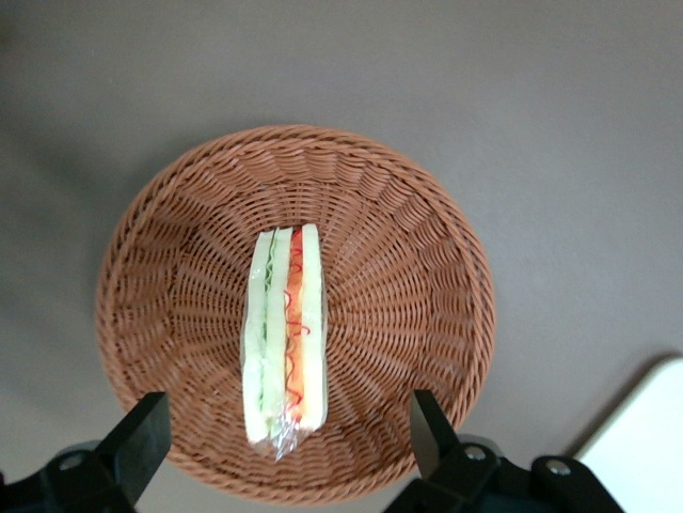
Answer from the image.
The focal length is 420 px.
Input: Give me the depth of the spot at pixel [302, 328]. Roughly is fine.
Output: roughly 10 in
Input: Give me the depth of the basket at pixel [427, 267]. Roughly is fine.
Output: roughly 13 in
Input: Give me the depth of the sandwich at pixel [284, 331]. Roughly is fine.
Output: roughly 10 in
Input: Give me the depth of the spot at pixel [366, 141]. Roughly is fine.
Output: roughly 11 in
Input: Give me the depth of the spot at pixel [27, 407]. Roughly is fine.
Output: roughly 14 in
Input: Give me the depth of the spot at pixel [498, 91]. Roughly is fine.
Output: roughly 13 in
